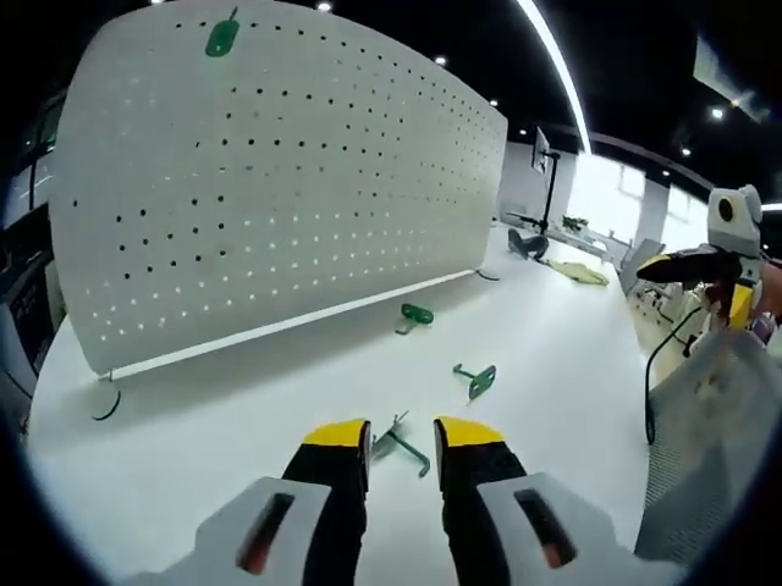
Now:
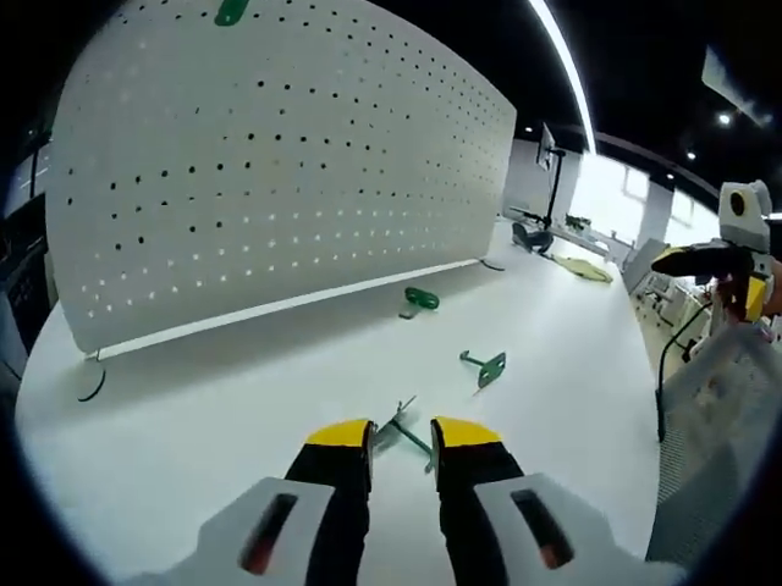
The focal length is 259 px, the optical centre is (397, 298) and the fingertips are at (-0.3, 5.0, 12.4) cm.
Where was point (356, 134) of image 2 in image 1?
[349, 160]
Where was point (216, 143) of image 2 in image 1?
[213, 174]
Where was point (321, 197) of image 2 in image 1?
[318, 223]
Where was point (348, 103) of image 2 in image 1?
[340, 130]
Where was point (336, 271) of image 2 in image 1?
[334, 291]
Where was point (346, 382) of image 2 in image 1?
[346, 397]
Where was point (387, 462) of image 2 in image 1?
[384, 469]
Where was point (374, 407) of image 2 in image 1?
[371, 414]
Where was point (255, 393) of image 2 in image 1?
[263, 410]
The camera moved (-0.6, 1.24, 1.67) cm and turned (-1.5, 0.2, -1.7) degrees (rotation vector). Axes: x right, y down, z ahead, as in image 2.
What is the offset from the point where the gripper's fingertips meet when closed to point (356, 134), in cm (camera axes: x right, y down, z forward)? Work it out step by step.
In image 1: (349, 160)
Lens distortion: too large to triangulate
Depth by eye ≈ 23.0 cm
Right of the camera ≈ -4.4 cm
Down from the camera ≈ -17.3 cm
Offset = (right, down, depth) - fingertips = (-4.4, -17.3, 23.0) - (-0.3, 5.0, 12.4) = (-4.1, -22.3, 10.6) cm
Would the fingertips close on that exact spot? no
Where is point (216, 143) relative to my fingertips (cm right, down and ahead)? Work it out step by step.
In image 1: (213, 174)
Lens distortion: too large to triangulate
Depth by eye ≈ 14.3 cm
Right of the camera ≈ -14.7 cm
Down from the camera ≈ -12.7 cm
Offset = (right, down, depth) - fingertips = (-14.7, -12.7, 14.3) - (-0.3, 5.0, 12.4) = (-14.4, -17.7, 1.9) cm
Would the fingertips close on that exact spot? no
